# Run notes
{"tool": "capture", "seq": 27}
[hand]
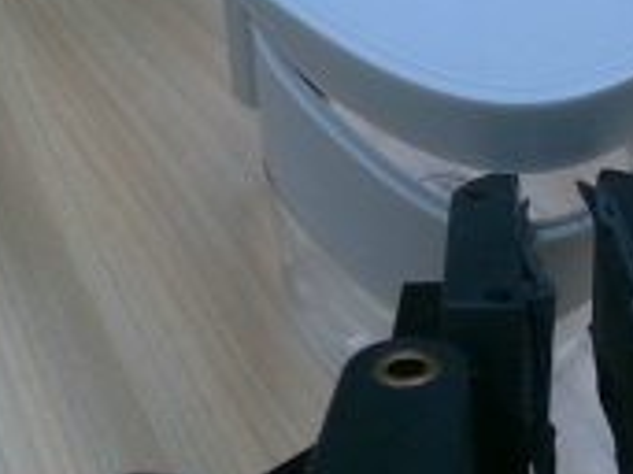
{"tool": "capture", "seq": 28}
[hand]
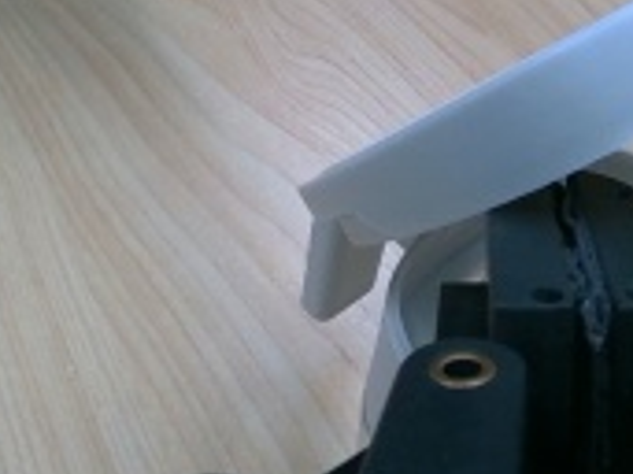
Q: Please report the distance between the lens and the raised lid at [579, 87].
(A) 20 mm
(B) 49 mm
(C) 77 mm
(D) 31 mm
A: (C)
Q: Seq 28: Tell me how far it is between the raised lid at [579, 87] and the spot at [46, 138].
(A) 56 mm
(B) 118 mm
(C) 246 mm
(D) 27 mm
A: (C)
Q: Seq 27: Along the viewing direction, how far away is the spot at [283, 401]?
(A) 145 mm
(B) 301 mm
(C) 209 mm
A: (C)
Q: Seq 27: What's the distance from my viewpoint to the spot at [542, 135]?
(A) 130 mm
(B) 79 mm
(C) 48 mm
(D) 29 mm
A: (B)
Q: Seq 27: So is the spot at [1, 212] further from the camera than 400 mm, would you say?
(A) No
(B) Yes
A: (A)
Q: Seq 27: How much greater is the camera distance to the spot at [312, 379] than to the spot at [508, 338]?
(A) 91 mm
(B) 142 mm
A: (B)
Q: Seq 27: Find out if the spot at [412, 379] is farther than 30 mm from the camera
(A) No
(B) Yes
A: (B)
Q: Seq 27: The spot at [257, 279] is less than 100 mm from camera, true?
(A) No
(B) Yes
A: (A)
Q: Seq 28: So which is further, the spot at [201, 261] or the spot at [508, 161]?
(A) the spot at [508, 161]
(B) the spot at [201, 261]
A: (B)
